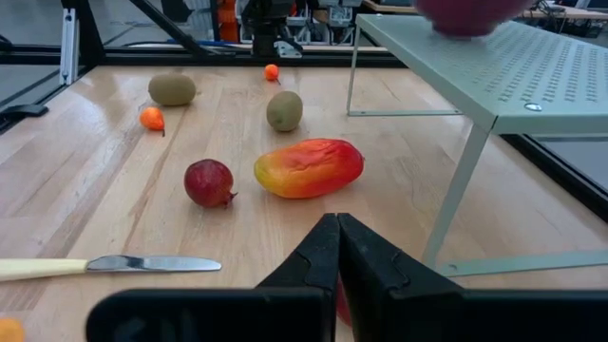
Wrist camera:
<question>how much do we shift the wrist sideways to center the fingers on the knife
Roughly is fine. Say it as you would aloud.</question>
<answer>left by twenty-four centimetres</answer>
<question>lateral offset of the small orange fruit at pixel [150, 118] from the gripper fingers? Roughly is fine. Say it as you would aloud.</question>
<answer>left by twenty-four centimetres</answer>
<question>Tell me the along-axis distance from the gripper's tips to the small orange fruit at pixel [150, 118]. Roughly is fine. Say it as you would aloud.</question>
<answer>thirty-four centimetres</answer>
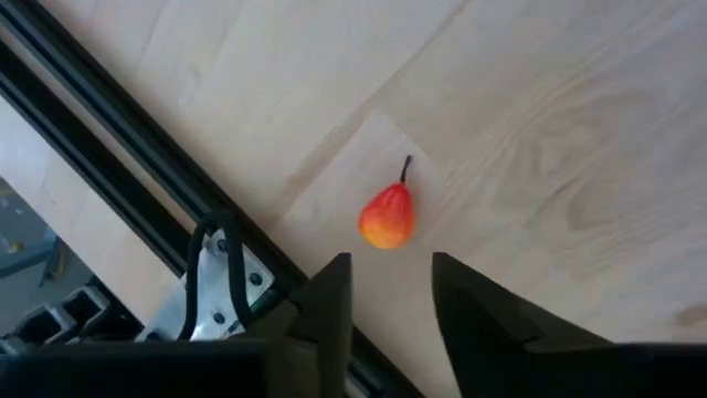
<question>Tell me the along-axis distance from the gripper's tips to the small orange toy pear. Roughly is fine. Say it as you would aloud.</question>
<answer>seven centimetres</answer>
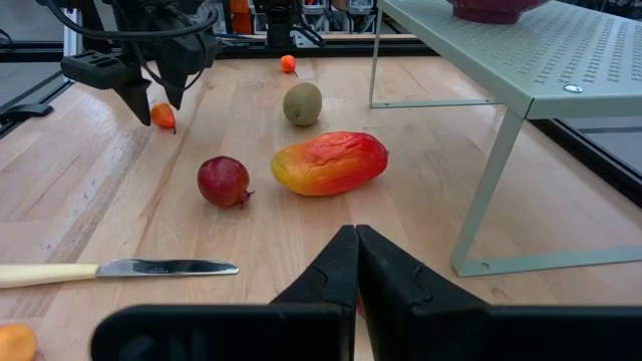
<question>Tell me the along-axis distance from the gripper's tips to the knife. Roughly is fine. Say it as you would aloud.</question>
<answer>eleven centimetres</answer>
